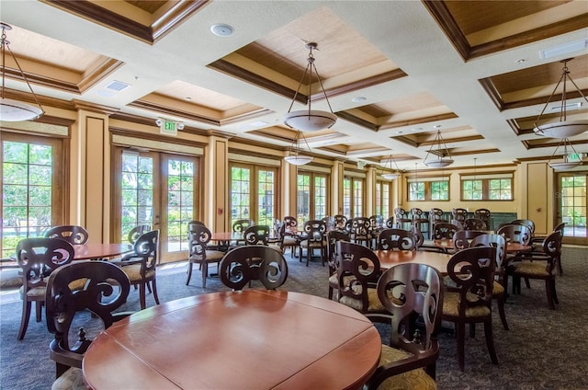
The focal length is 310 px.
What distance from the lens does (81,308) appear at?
1.56 meters

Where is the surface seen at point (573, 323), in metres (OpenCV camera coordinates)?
(2.88, 1.32, 3.24)

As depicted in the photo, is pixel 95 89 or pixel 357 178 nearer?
pixel 95 89

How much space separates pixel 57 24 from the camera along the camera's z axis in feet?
8.06

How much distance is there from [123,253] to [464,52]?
4065 millimetres

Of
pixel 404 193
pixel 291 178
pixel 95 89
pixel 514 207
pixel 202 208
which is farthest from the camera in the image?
pixel 404 193

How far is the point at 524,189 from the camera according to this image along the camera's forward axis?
967 cm

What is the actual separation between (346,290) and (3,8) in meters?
3.32

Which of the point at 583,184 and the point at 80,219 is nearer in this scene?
the point at 80,219

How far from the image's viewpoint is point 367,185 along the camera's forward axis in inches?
453

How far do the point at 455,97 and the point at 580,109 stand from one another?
2629mm

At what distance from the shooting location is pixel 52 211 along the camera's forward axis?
14.9 ft

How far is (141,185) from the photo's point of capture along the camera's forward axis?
219 inches

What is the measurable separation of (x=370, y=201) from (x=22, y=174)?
9654 millimetres

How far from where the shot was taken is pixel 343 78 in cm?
398

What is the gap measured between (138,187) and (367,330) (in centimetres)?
522

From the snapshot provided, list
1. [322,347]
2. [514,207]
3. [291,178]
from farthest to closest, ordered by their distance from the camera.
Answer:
[514,207] → [291,178] → [322,347]

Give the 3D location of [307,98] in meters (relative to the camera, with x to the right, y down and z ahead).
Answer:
(0.18, -1.33, 4.37)

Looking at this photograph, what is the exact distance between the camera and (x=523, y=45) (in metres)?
2.74

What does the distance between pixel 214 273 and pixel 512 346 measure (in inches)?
160

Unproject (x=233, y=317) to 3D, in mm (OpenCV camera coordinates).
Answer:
(-293, 596, 1531)

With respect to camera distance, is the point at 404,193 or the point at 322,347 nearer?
the point at 322,347

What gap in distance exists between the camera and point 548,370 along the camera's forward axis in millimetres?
2342
